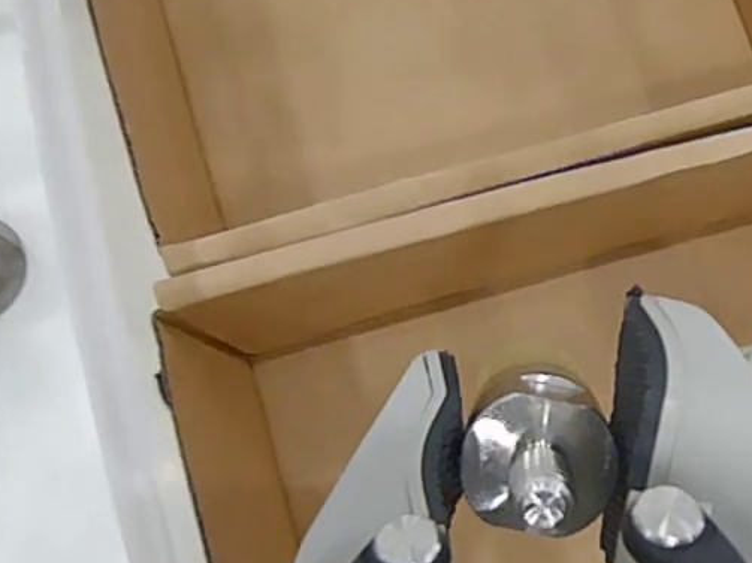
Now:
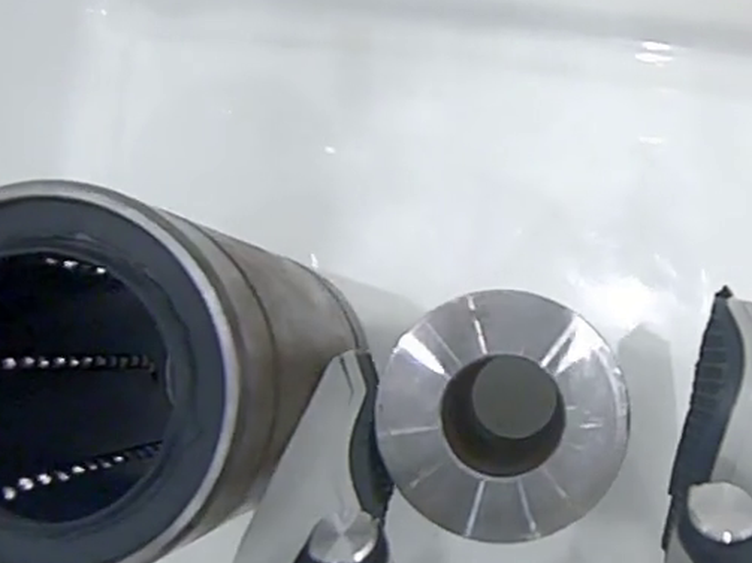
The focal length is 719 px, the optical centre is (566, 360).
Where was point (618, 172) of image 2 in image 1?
out of view
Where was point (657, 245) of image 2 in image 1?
[35, 145]
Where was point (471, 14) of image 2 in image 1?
out of view
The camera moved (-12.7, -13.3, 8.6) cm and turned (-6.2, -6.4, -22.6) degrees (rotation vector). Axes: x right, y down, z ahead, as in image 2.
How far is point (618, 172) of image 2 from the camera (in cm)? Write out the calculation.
Same point in image 1: out of view, so can't triangulate
Depth ≈ 15.7 cm
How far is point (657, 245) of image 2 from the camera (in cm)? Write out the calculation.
Same point in image 1: (35, 145)
Lens distortion: too large to triangulate
Depth ≈ 15.7 cm
